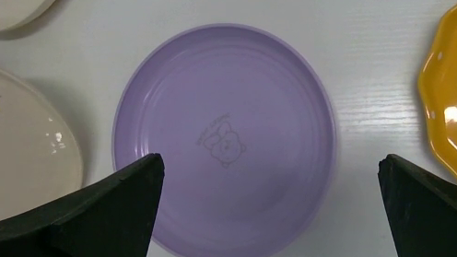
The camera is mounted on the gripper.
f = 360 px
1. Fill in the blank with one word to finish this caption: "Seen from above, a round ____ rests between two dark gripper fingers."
plate
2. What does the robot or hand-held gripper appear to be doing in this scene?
Possibly handling or arranging dishes
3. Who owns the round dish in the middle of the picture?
Can't tell from the photo
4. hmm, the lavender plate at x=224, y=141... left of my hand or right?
left
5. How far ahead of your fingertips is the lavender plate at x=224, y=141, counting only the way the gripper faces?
0.106 m
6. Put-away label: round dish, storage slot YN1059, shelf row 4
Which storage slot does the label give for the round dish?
YN1059
